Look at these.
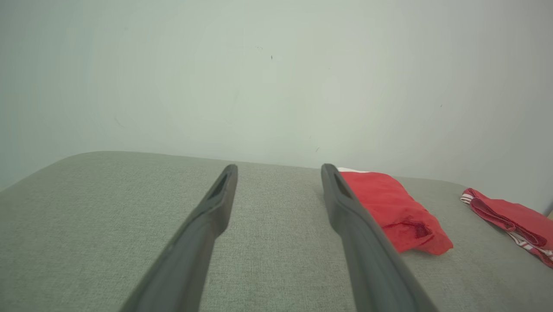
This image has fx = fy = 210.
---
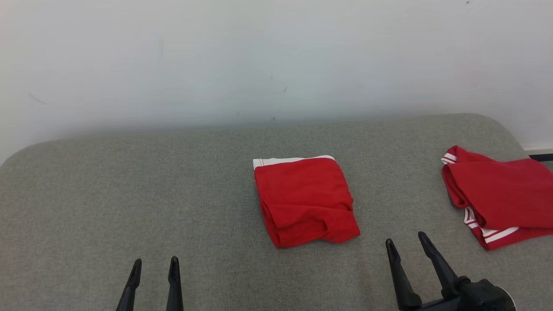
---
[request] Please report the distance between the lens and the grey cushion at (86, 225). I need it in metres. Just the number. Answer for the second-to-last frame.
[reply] 0.259
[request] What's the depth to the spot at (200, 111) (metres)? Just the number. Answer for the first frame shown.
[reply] 0.592
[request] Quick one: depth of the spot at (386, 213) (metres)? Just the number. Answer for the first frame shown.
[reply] 0.289
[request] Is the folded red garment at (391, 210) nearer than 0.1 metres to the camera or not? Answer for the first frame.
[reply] no
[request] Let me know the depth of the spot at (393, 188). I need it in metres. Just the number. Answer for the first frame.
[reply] 0.359
